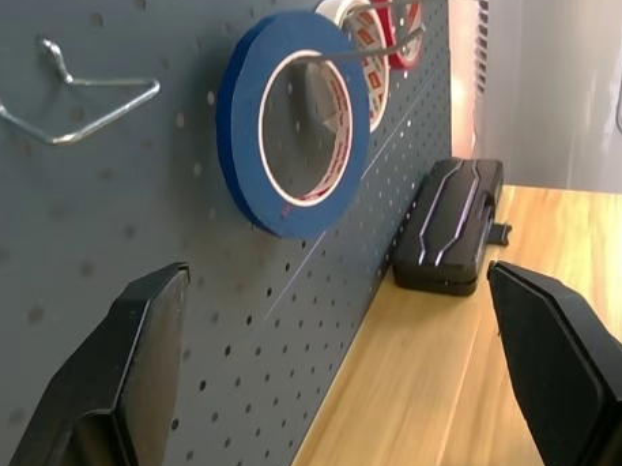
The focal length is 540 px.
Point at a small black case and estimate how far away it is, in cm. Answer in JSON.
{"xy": [451, 225], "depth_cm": 59.3}
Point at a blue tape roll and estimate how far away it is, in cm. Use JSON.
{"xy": [287, 33], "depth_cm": 28.1}
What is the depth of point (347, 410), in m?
0.443
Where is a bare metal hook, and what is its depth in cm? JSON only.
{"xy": [45, 44], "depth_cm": 17.8}
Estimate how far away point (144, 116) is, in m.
0.225
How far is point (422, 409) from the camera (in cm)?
43.7
